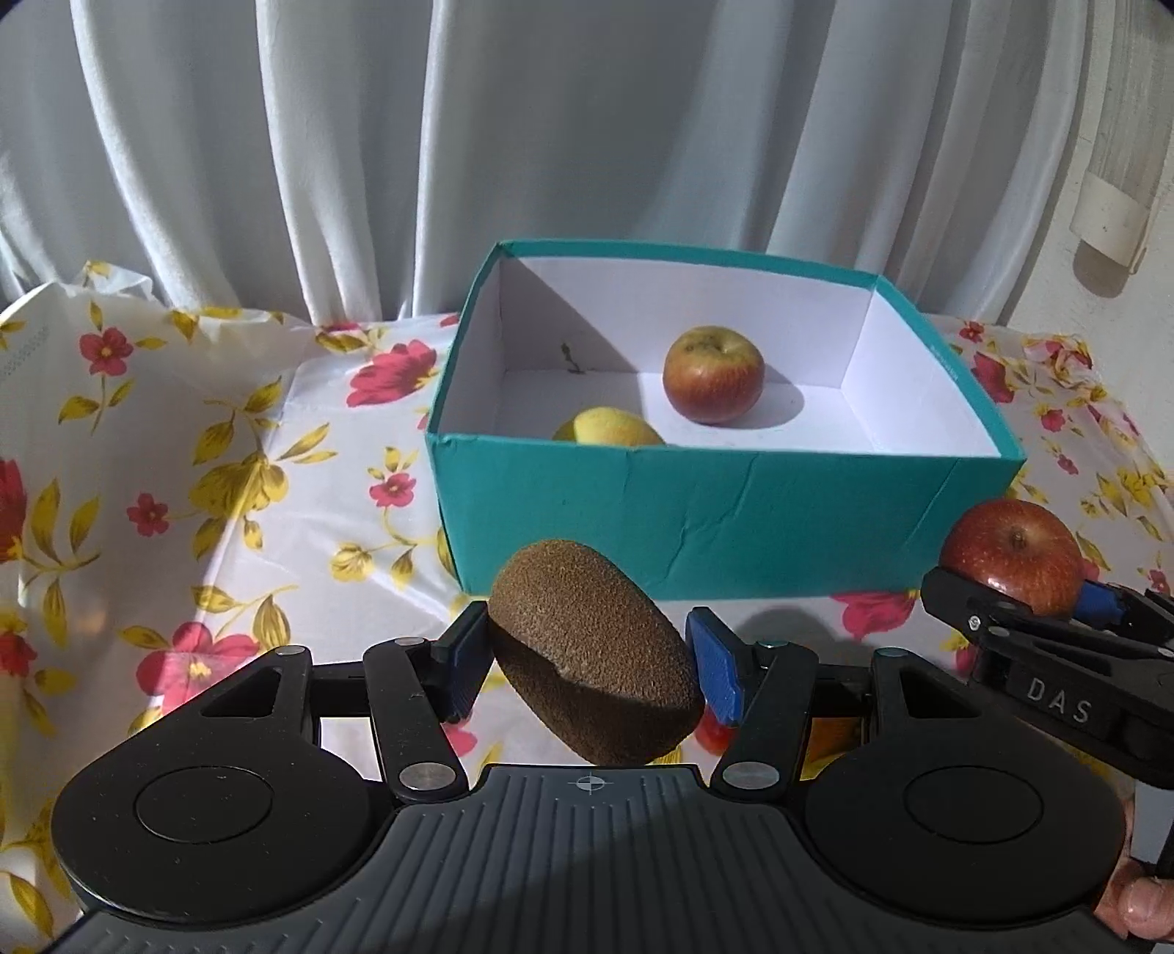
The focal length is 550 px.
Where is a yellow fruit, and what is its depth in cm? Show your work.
Position in the image: (613, 428)
Edge pixels: (564, 424), (654, 429)
Size in the image = √((654 - 564)² + (429 - 424)²) = 90 px
True size ≈ 4.9 cm
Depth = focal length × true size / size in the image = 550 × 4.9 / 90 = 29.9 cm
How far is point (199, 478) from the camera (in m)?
0.31
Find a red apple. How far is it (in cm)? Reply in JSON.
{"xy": [1015, 553], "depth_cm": 15.5}
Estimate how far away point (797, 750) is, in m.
0.07
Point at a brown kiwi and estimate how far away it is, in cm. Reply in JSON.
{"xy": [591, 652], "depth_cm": 11.8}
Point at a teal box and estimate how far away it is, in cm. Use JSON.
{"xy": [720, 514], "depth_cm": 22.6}
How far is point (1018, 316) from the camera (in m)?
0.55
